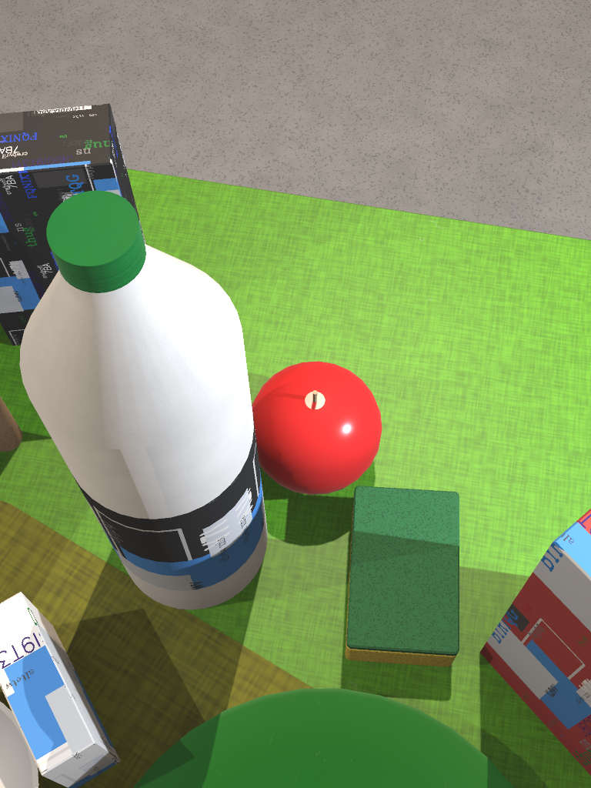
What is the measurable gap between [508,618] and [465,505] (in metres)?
0.124

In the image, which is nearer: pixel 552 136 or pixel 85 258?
pixel 85 258

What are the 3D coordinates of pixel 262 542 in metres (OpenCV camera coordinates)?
(-0.019, 0.085, 0.579)

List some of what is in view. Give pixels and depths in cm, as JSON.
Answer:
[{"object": "sponge", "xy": [404, 577], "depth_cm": 55.7}, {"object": "bottle", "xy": [148, 404], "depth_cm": 36.9}]

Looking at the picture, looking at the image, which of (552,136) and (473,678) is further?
(552,136)

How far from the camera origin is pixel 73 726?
1.602ft

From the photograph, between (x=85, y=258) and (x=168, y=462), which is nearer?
(x=85, y=258)

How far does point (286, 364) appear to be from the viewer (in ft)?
2.162

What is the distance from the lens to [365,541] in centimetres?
56.7

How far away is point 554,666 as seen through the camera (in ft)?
1.587

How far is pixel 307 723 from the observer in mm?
541

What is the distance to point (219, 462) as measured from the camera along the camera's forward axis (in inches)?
16.78

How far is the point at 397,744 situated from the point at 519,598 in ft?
0.410

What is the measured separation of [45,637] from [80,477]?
127mm

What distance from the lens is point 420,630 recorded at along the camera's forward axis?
544 mm

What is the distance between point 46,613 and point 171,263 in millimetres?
295

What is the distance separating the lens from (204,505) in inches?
17.72

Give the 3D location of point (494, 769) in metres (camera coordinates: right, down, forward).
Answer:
(0.103, 0.194, 0.524)
